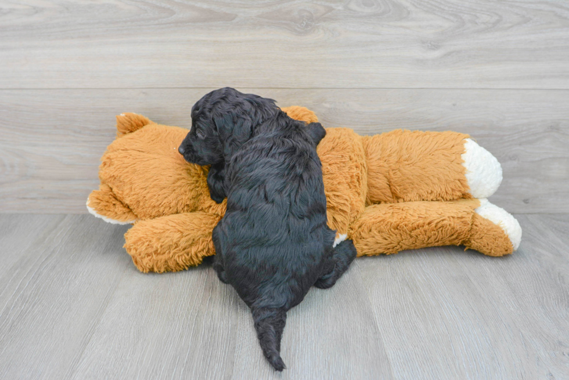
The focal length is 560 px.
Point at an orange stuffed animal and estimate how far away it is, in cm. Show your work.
Position in the image: (354, 184)
Edges: (93, 193), (490, 193)
Size in the image = 490 - 93 = 397 px
True size ~ 47.0 cm
Distance from the camera = focal length * true size / size in the image = 560 * 47.0 / 397 = 66.3 cm
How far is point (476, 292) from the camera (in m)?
0.616
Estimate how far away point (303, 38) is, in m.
0.698
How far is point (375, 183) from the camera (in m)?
0.690
